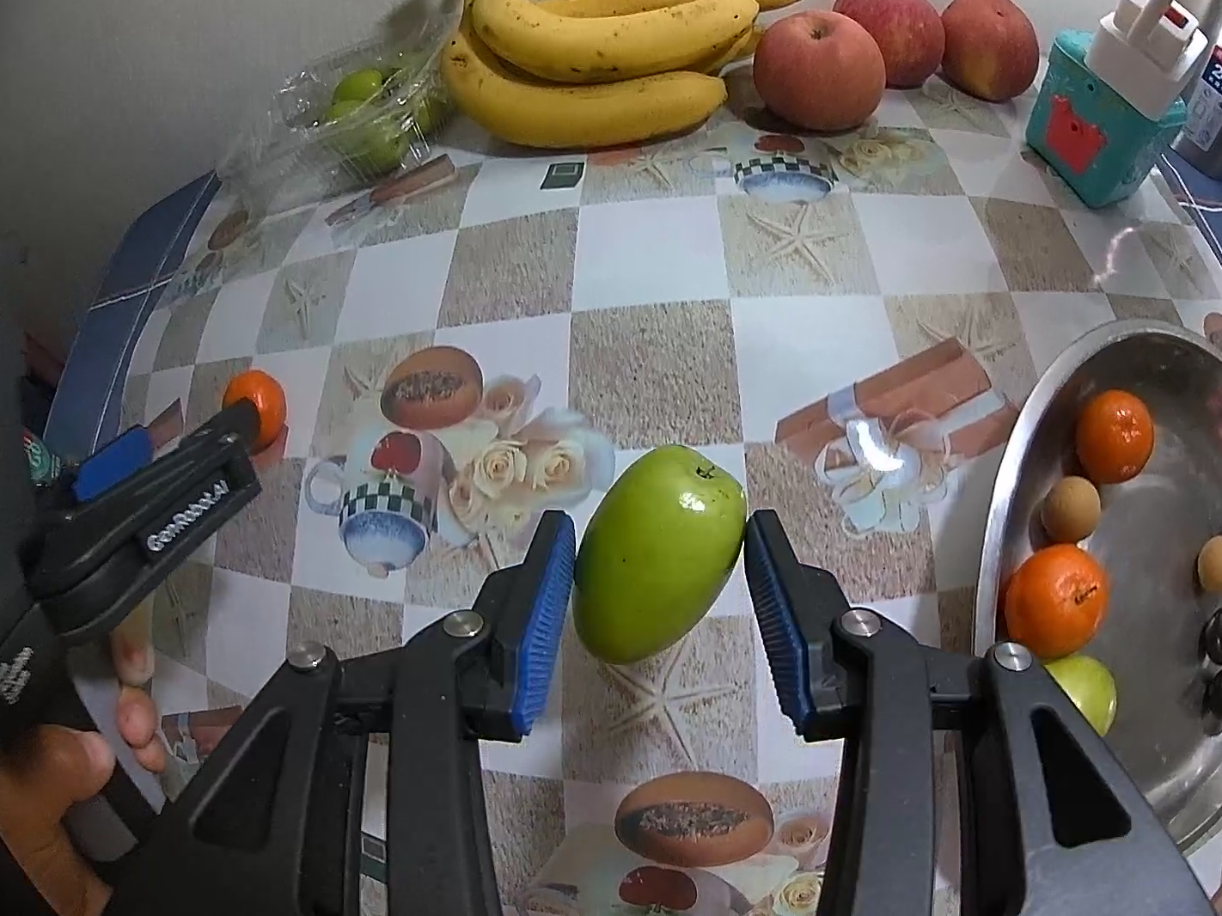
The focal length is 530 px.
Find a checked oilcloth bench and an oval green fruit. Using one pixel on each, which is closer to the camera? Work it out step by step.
Checked oilcloth bench: at (649, 349), depth ≈ 20.9 cm
Oval green fruit: at (657, 556), depth ≈ 10.9 cm
Depths: 10.9 < 20.9
Closer to the camera: oval green fruit
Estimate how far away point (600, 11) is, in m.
0.247
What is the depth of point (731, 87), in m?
0.288
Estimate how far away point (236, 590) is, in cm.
18.5
